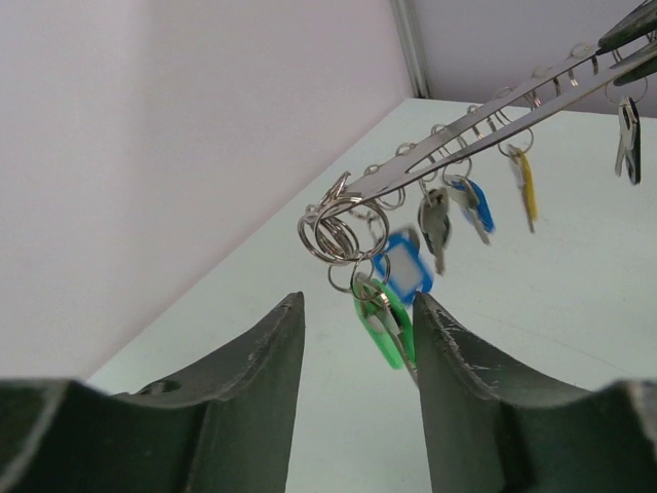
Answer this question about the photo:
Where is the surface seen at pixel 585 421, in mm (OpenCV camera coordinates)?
(23, 16, 38)

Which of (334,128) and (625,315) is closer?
(625,315)

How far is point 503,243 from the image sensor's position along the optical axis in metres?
0.56

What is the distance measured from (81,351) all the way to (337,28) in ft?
2.20

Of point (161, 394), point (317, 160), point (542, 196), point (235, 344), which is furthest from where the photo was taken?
point (317, 160)

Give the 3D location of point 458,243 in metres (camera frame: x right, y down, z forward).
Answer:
(0.176, -0.004, 0.585)

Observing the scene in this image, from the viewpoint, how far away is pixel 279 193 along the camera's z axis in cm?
80.7

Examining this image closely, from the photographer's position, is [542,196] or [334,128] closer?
[542,196]

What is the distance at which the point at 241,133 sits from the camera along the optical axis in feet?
2.38

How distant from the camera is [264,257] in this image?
720 mm

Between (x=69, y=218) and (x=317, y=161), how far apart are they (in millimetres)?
422

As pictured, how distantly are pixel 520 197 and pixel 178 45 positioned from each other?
20.63 inches

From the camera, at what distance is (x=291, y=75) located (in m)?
0.76

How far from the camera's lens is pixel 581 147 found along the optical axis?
636 mm

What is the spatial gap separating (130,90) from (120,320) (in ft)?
1.08

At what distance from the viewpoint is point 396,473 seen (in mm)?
405

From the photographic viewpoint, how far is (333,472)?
429mm
